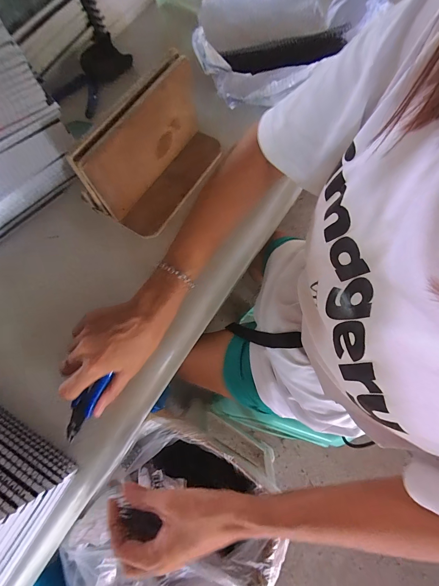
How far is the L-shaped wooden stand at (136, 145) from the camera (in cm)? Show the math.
Opposite edges: (191, 80), (83, 196)
Physical size: about 21.4 cm
Size in pixels = sqrt((191 - 83)^2 + (196 - 80)^2) = 158 px
Focal length: about 280 px
Depth = focal length * physical size / size in pixels = 280 * 21.4 / 158 = 37.9 cm
